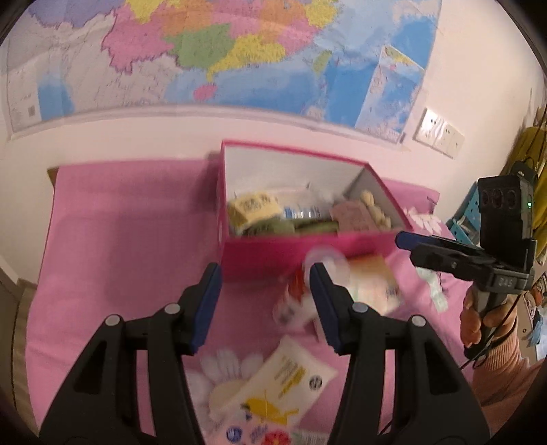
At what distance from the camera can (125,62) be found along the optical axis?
19.4 cm

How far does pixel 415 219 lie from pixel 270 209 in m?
0.420

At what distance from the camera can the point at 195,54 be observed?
0.219 metres

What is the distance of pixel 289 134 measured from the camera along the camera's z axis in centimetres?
34.2

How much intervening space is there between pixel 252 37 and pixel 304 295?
12.67 inches

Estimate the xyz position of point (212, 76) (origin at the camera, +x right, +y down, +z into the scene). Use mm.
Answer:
(-77, -200, 249)

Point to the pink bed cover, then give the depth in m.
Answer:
(119,239), 0.255 m

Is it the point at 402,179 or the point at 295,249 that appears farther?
the point at 402,179

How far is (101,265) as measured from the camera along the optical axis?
21.7 centimetres

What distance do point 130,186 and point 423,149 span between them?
650mm

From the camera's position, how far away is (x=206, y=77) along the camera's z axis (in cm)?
24.8

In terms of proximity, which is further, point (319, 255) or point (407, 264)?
point (407, 264)

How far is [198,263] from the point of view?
0.261m

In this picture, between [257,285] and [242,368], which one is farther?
[257,285]

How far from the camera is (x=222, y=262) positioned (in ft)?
0.699

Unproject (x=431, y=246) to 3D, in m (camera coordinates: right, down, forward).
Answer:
(0.131, 0.025, 0.125)

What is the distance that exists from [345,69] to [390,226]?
0.267 metres

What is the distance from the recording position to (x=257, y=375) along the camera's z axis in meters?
0.170
